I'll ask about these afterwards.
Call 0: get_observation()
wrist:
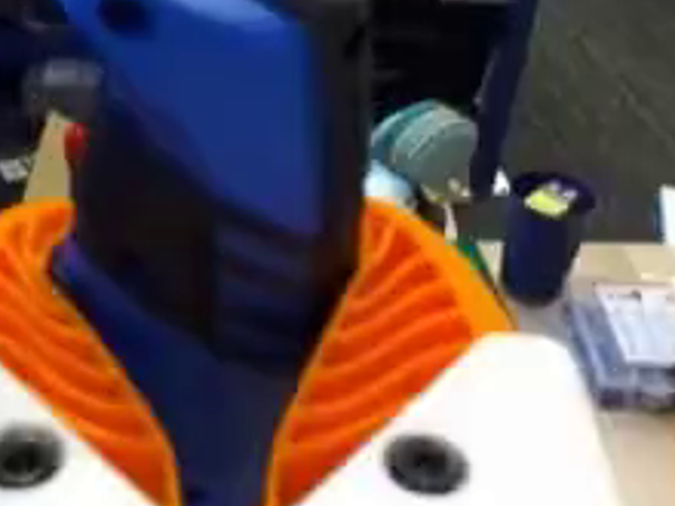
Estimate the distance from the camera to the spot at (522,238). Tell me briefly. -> The spot at (522,238) is at a depth of 98 cm.
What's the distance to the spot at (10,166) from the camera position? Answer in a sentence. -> In camera coordinates, the spot at (10,166) has a depth of 249 cm.
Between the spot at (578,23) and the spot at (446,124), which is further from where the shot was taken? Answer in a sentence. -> Measured from the camera, the farther of the spot at (446,124) and the spot at (578,23) is the spot at (578,23).
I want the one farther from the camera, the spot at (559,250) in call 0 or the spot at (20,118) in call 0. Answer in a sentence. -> Of the spot at (559,250) in call 0 and the spot at (20,118) in call 0, the one with the larger depth is the spot at (20,118) in call 0.
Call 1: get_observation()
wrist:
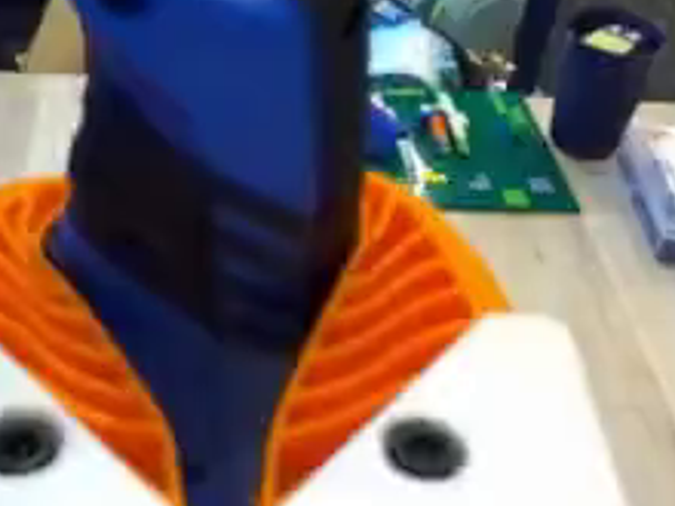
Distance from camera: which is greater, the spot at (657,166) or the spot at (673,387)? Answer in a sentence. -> Of the spot at (657,166) and the spot at (673,387), the one sitting further away is the spot at (657,166).
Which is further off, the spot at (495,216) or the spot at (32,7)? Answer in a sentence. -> Of the spot at (495,216) and the spot at (32,7), the more distant from the viewpoint is the spot at (32,7).
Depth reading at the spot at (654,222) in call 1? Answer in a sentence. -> The z-distance from the camera to the spot at (654,222) in call 1 is 82 cm.
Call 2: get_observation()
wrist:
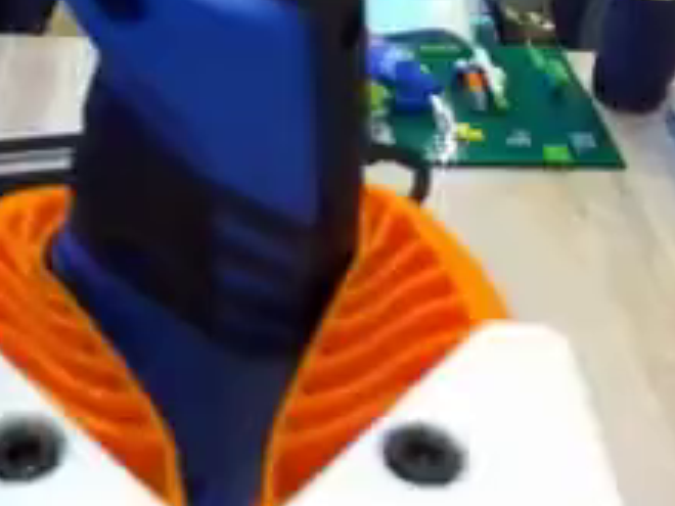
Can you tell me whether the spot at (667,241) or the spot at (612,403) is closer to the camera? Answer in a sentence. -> Of the spot at (667,241) and the spot at (612,403), the lower depth value goes to the spot at (612,403).
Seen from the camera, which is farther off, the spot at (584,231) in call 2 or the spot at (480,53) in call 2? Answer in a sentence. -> Between the spot at (584,231) in call 2 and the spot at (480,53) in call 2, the object deeper in the scene is the spot at (480,53) in call 2.
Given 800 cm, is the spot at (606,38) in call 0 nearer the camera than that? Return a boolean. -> True
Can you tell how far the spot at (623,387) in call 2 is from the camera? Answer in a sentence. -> The distance between the lens and the spot at (623,387) in call 2 is 66 cm.
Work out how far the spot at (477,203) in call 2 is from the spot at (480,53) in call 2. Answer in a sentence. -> The estimated distance from the spot at (480,53) in call 2 to the spot at (477,203) in call 2 is 19 cm.
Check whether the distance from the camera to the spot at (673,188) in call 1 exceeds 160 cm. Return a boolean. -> False
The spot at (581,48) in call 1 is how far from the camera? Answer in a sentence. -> Relative to the camera, the spot at (581,48) in call 1 sits at a depth of 86 cm.
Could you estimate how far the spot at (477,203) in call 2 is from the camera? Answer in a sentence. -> The spot at (477,203) in call 2 lies at roughly 77 cm from the camera.
